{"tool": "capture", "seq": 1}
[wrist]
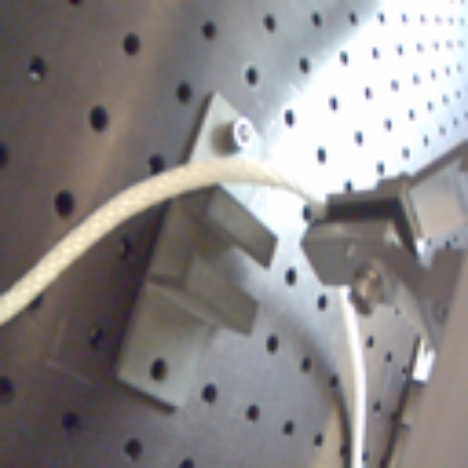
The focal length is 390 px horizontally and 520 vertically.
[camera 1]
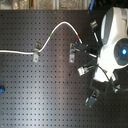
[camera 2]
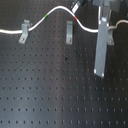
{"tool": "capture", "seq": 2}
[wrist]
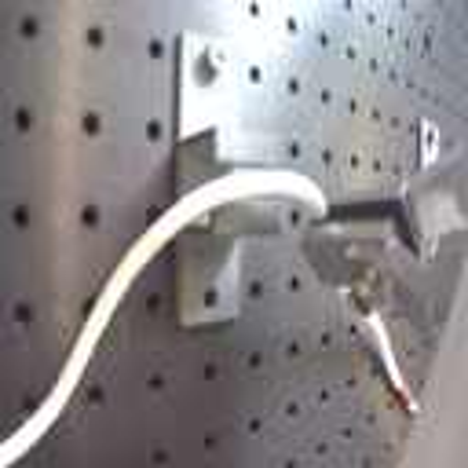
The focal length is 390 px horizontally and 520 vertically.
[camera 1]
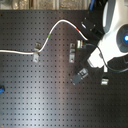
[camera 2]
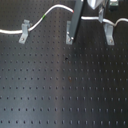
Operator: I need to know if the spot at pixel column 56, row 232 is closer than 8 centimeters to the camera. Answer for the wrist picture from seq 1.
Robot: no
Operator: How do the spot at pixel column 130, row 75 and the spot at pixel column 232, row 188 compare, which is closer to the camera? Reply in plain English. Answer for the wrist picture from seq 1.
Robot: The nearer to the camera, of the spot at pixel column 130, row 75 and the spot at pixel column 232, row 188, is the spot at pixel column 130, row 75.
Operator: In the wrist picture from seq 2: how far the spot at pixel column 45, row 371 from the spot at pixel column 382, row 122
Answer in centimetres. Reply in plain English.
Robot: A string stretched from the spot at pixel column 45, row 371 to the spot at pixel column 382, row 122 would measure 21.0 centimeters.
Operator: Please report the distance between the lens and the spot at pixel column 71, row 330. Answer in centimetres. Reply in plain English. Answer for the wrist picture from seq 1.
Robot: The distance from the camera to the spot at pixel column 71, row 330 is 11.3 centimeters.
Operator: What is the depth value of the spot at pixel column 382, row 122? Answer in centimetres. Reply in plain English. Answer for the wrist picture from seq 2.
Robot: The photo places the spot at pixel column 382, row 122 at a depth of 22.6 centimeters.
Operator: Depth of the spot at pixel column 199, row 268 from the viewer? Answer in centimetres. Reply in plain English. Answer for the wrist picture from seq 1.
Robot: The camera is separated from the spot at pixel column 199, row 268 by 11.0 centimeters.
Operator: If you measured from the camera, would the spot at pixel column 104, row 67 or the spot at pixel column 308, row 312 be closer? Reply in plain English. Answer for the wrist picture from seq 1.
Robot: In the depth comparison of the spot at pixel column 104, row 67 and the spot at pixel column 308, row 312, the closer one is the spot at pixel column 104, row 67.
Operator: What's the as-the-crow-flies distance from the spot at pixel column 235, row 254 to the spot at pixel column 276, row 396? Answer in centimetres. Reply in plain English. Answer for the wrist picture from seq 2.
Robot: The 3D distance between the spot at pixel column 235, row 254 and the spot at pixel column 276, row 396 comes to 5.9 centimeters.
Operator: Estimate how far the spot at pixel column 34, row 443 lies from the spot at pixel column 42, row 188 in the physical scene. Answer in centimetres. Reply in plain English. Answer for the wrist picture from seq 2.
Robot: Measured in 3D, the distance from the spot at pixel column 42, row 188 to the spot at pixel column 34, row 443 is 6.5 centimeters.
